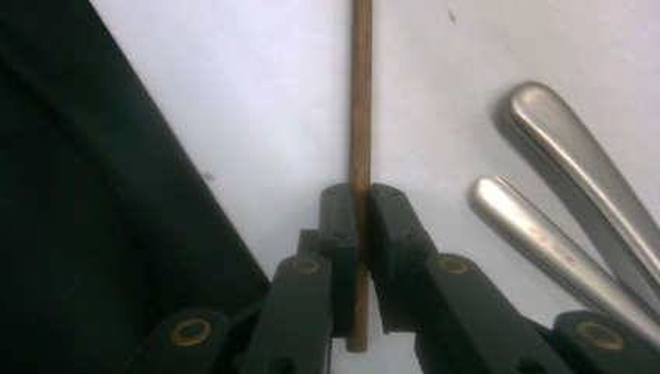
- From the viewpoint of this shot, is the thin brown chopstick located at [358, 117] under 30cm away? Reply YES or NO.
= YES
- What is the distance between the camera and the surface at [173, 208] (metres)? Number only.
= 0.113
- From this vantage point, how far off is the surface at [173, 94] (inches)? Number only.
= 4.3
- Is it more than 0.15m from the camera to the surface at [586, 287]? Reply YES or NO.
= NO
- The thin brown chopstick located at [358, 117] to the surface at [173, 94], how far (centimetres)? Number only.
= 6.1
